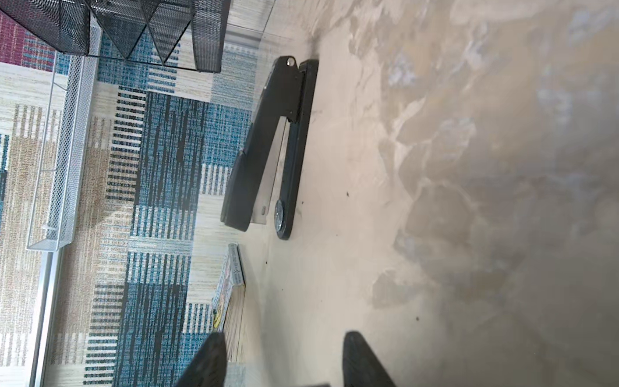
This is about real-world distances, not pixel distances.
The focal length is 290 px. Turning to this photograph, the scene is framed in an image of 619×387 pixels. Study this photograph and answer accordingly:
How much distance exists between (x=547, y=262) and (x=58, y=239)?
29.82 inches

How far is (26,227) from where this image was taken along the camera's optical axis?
23.25 inches

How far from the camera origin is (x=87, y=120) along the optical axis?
58.9cm

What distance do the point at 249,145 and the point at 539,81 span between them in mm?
200

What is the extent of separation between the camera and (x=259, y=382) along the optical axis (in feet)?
1.092

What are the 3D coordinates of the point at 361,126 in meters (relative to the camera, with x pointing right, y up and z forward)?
(0.028, 0.035, 0.163)

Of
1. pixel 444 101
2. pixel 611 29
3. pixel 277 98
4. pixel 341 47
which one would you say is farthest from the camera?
pixel 277 98

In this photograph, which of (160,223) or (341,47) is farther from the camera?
(160,223)

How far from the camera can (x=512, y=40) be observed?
0.281 feet

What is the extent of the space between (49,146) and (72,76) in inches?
6.04

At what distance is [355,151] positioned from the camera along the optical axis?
16.7 cm

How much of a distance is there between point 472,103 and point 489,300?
2.16 inches

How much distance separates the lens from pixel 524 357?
0.254 ft

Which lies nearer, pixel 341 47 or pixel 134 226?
pixel 341 47

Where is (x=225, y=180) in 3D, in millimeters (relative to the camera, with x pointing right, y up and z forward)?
(-214, 31, 728)

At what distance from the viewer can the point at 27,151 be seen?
0.582 meters

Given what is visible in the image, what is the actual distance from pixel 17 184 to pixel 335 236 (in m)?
0.757

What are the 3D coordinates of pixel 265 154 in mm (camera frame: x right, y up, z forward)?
(-39, 32, 251)

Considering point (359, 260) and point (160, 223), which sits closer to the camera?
point (359, 260)

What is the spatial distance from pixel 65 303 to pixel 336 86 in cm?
77.3

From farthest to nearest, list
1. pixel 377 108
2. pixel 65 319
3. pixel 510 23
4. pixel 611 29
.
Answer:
pixel 65 319
pixel 377 108
pixel 510 23
pixel 611 29

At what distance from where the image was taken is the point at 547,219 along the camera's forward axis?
0.244ft

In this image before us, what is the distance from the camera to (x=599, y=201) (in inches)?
2.60
